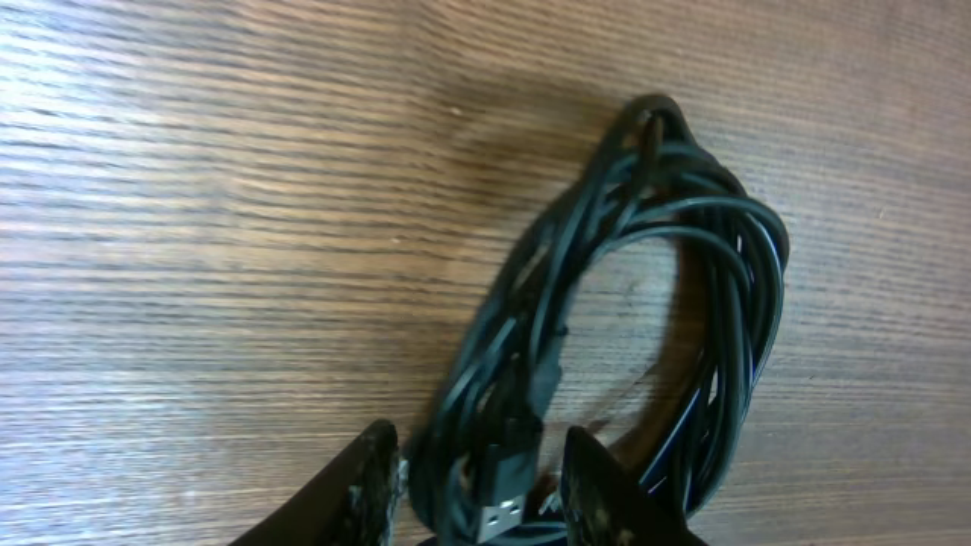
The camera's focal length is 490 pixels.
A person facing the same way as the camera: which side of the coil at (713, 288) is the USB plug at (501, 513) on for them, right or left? Left
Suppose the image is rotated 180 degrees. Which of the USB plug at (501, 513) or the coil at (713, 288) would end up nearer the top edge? The USB plug
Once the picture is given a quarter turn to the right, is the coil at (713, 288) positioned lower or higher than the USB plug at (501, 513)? Lower
